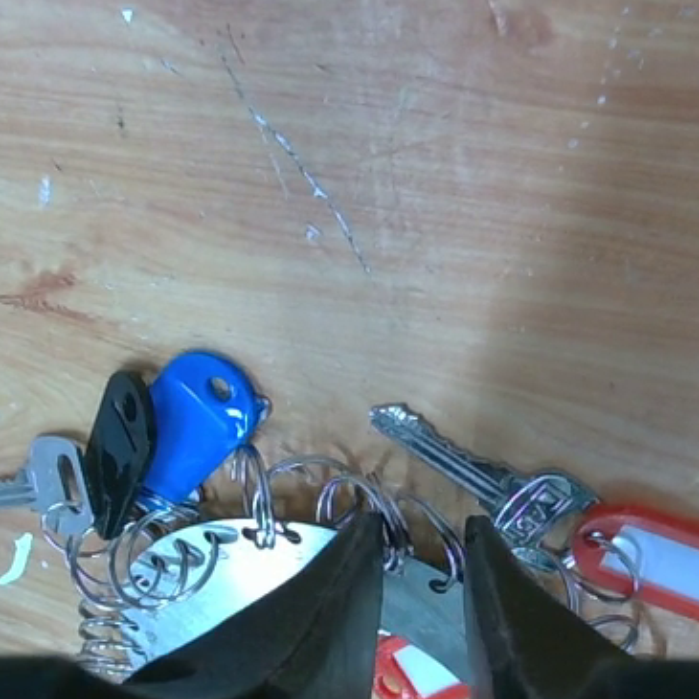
Hooking the blue tag near x=205, y=403 and towing it leftward across the picture would take it which way, away from the centre or toward the centre? away from the centre
If the blue tag near x=205, y=403 slid straight away from the gripper, which way would it move across this image, right or left? left
